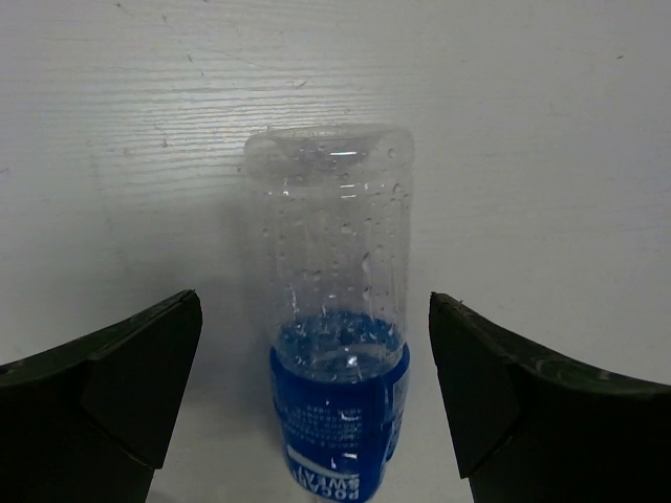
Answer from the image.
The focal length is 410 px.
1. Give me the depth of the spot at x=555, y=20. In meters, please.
0.224 m
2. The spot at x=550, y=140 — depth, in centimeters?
23.6 cm
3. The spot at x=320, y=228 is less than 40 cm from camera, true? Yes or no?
yes
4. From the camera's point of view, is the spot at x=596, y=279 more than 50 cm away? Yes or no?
no
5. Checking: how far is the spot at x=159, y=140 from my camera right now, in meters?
0.190 m
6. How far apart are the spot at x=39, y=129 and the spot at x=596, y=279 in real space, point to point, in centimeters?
31.7 cm
